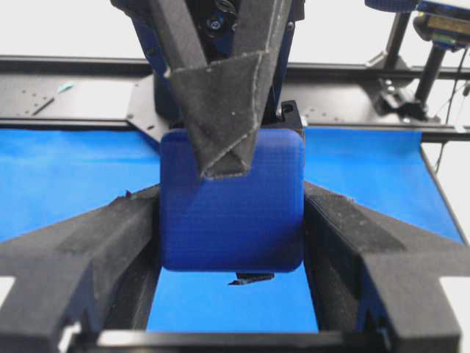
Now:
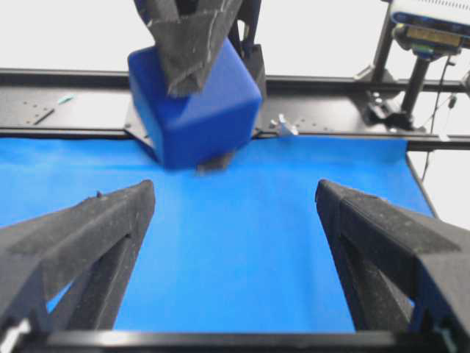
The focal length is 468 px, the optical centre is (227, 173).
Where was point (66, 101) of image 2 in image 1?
[66, 90]
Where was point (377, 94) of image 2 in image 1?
[389, 82]
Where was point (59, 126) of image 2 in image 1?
[59, 116]
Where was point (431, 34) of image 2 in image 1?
[454, 24]
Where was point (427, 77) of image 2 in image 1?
[444, 64]
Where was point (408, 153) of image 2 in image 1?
[422, 145]
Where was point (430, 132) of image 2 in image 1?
[446, 123]
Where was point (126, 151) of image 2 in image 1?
[129, 142]
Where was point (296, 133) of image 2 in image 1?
[305, 124]
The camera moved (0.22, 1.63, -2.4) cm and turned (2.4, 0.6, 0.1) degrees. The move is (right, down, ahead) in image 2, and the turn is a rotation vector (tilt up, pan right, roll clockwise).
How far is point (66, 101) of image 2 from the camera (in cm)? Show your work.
Same point in image 1: (66, 90)
Lens distortion: small
Corrected for the turn = (66, 90) rotated by (-2.4, -0.6, -0.1) degrees = (61, 110)
Parallax in y = 110 - 101 = 9 px, too small to triangulate
Estimated depth ~ 75.4 cm
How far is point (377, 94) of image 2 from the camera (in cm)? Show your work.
Same point in image 1: (389, 82)
Lens distortion: small
Corrected for the turn = (389, 82) rotated by (-2.4, -0.6, -0.1) degrees = (382, 102)
Parallax in y = 102 - 94 = 8 px, too small to triangulate
Estimated depth ~ 81.8 cm
